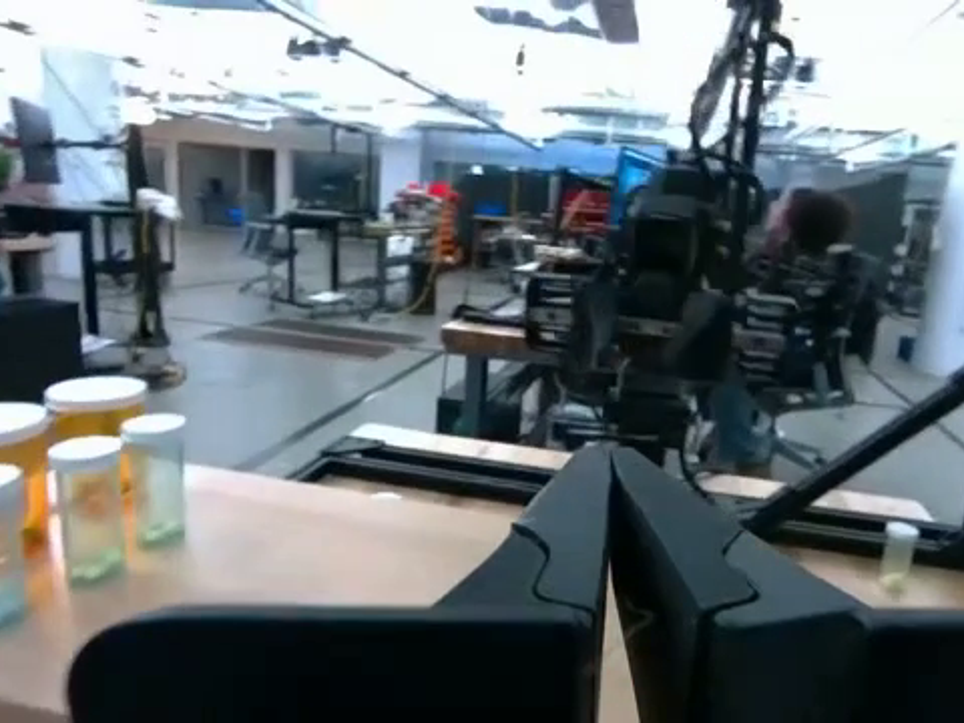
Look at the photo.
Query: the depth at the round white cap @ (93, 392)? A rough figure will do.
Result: 13 in
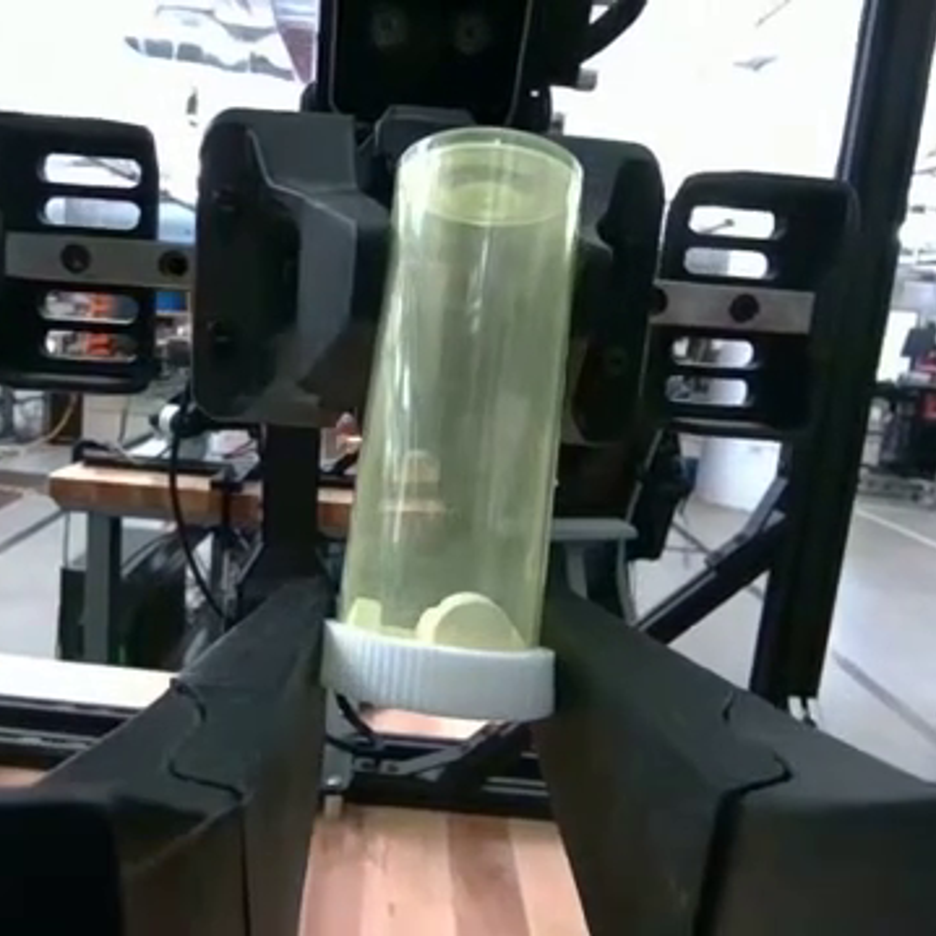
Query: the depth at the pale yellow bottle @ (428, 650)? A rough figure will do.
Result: 3 in
